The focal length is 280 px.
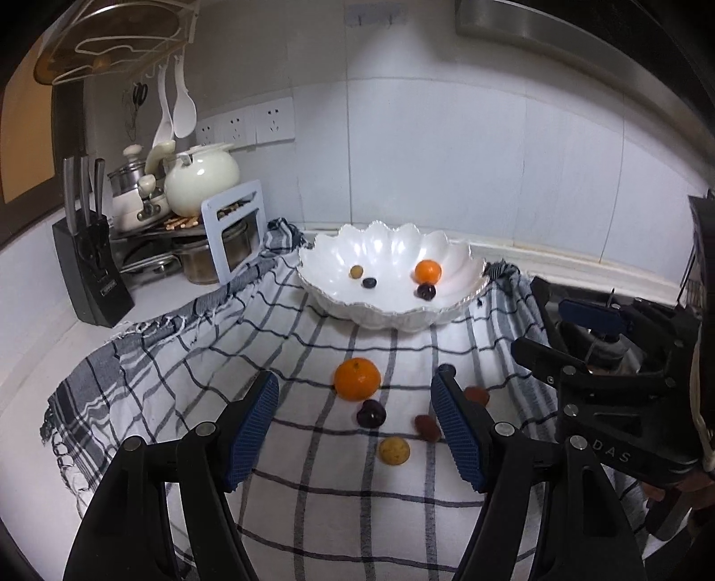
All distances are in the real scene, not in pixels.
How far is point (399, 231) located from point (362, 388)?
349 mm

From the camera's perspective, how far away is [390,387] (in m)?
0.292

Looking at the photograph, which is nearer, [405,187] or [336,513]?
[336,513]

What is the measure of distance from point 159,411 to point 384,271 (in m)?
0.418

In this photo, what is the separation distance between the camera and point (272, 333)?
1.216 feet

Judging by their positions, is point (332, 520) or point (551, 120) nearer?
point (332, 520)

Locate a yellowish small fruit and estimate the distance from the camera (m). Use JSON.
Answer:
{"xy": [393, 450], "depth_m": 0.209}

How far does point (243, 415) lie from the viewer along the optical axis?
0.082 m

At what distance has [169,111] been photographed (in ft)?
1.199

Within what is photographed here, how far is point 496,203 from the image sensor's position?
46.6 cm

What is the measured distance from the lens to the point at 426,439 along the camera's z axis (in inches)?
9.24

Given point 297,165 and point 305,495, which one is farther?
point 297,165

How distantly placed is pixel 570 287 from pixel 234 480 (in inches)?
24.63

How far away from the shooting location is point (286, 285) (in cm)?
47.7

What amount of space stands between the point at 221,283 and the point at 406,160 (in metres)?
0.406

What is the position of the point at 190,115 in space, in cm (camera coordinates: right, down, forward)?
(-31.3, -35.9, 36.4)

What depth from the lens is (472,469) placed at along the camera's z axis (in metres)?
0.067

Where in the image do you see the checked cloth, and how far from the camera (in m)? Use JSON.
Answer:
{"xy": [201, 358], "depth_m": 0.324}

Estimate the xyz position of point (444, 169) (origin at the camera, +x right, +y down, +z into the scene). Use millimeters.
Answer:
(171, -252, 455)

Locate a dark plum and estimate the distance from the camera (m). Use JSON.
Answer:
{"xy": [371, 412], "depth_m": 0.243}
